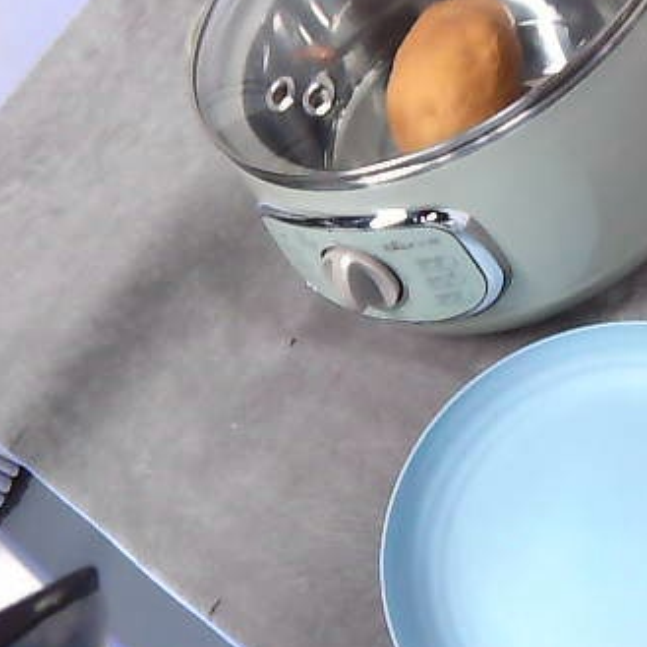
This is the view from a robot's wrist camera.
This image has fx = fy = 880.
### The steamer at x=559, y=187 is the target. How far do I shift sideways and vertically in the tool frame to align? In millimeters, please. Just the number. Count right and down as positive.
57, -30

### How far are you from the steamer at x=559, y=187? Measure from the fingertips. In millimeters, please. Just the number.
261

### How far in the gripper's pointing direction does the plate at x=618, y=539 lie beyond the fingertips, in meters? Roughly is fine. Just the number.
0.22

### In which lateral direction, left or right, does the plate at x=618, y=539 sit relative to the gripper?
right

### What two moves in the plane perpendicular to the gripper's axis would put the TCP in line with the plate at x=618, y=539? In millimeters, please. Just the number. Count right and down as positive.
86, 113

